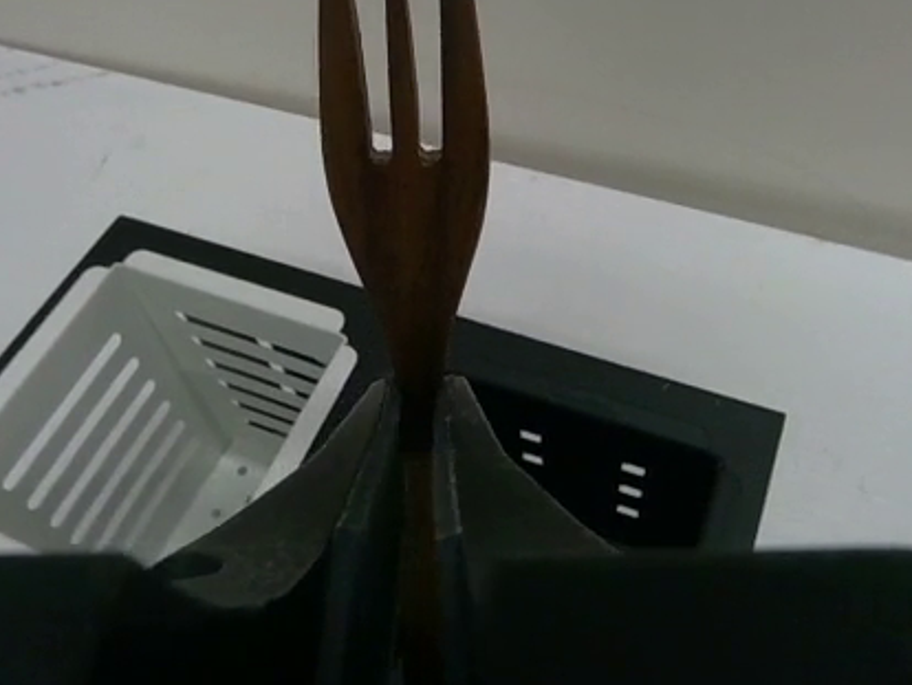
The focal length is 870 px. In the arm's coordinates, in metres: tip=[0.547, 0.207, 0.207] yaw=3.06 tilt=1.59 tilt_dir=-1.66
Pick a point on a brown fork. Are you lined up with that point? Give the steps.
Brown fork: at (408, 203)
Going straight down, the gripper lands at: (423, 398)
Offset right in the image ≈ 0.002 m
Offset up in the image ≈ 0.009 m
Image right, in the arm's axes = (cos(yaw), sin(yaw)) = (cos(3.06), sin(3.06)) = (-0.997, 0.082)
Image up, in the arm's axes = (-sin(yaw), cos(yaw)) = (-0.082, -0.997)
Move = offset right * image right + offset up * image up = 0.002 * (-0.997, 0.082) + 0.009 * (-0.082, -0.997) = (-0.003, -0.009) m
Goal = tip + move = (0.547, 0.207) + (-0.003, -0.009) = (0.544, 0.198) m
Length of the move = sqrt((-0.003)^2 + (-0.009)^2) = 0.009 m
Lined up (within 0.02 m)? 0.009 < 0.02, so yes
